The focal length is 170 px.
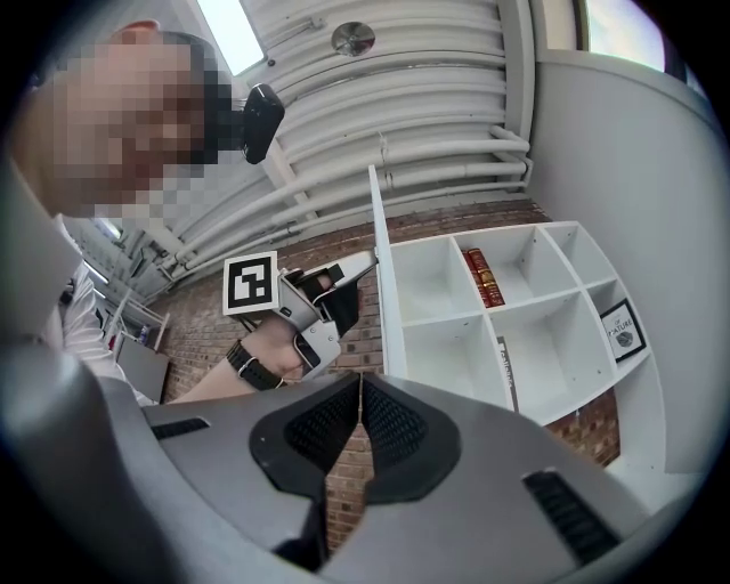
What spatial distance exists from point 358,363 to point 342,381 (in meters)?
0.70

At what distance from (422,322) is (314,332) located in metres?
0.33

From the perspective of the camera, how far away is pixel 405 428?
0.06 metres

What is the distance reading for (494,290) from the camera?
19.29 inches

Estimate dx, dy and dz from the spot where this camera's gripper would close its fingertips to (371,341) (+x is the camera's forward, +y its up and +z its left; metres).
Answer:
(0.667, -0.185, -0.039)

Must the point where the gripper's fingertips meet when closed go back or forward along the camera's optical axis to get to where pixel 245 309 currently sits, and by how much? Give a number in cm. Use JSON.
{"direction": "forward", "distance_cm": 4.8}

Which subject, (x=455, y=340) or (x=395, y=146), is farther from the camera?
(x=395, y=146)

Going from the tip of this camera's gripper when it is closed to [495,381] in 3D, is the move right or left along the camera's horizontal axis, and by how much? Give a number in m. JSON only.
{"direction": "right", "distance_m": 0.336}

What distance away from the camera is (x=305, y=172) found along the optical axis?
1.25 m

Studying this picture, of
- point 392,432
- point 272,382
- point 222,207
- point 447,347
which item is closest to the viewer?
point 392,432

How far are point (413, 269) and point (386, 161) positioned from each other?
68.0 cm

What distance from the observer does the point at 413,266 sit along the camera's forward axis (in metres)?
0.71

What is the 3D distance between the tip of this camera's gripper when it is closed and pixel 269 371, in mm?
126

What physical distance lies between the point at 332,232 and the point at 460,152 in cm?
105.5

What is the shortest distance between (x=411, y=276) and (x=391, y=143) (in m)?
1.10

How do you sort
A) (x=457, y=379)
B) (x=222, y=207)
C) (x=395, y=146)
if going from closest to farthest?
(x=457, y=379)
(x=395, y=146)
(x=222, y=207)

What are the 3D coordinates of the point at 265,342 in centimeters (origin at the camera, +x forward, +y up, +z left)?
(17.4, -5.9, 11.2)

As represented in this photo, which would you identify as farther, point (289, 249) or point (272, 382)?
point (289, 249)

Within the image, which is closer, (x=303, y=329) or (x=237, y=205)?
(x=303, y=329)

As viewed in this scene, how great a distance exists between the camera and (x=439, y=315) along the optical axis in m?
0.68

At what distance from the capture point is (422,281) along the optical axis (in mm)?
788

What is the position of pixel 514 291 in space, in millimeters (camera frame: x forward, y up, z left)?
(637, -6, -685)

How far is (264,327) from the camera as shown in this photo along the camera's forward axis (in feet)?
0.58

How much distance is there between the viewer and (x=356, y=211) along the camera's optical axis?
1.15 metres

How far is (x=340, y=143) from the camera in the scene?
1053mm

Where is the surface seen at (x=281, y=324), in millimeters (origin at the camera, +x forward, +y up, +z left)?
(180, -39, 93)

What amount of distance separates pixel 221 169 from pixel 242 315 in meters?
1.84
